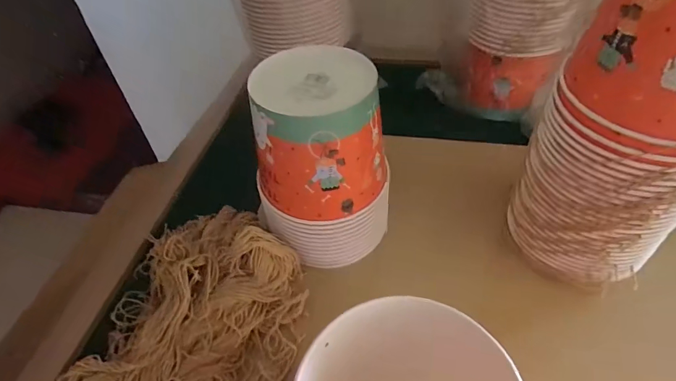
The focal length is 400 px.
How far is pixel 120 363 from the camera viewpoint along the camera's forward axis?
40.4 centimetres

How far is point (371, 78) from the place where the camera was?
1.292 ft

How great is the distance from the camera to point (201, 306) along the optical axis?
0.437 meters

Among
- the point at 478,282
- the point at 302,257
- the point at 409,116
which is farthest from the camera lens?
the point at 409,116

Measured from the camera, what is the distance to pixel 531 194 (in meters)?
0.466

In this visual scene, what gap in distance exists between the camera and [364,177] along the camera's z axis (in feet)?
1.417

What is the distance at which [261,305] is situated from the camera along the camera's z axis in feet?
1.489

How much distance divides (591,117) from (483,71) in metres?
0.332

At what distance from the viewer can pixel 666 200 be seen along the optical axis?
0.359 meters

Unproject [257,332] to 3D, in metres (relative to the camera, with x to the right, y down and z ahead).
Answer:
(-0.090, 0.158, 0.450)

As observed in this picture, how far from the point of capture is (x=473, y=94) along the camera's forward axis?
0.695m

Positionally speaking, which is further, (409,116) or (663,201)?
(409,116)

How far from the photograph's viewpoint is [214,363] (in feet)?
1.359

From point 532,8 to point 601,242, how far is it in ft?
1.054

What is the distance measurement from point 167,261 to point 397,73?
55.0cm

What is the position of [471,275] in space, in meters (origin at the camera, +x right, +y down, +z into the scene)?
(0.206, 0.131, 0.624)

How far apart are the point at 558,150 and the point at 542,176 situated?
0.043 metres

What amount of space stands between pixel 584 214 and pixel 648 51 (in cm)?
16.9

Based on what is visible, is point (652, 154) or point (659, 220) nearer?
point (652, 154)

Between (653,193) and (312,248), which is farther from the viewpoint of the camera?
(312,248)

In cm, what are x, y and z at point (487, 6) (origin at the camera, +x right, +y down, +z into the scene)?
(21.4, -26.3, 57.9)

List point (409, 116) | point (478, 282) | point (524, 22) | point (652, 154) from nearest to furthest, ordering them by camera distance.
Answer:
point (652, 154), point (524, 22), point (478, 282), point (409, 116)
